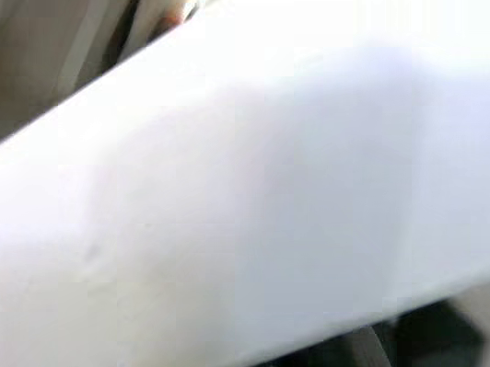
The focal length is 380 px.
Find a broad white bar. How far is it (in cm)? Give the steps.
Pixel: (215, 218)
Edge pixels: (171, 31), (287, 354)
Size in the image = sqrt((287 - 171)^2 + (354 - 31)^2) = 343 px
True size: about 6.1 cm
Depth = focal length * true size / size in the image = 380 * 6.1 / 343 = 6.8 cm
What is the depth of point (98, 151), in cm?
6.5
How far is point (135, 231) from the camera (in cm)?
6.7
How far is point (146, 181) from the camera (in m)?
0.07
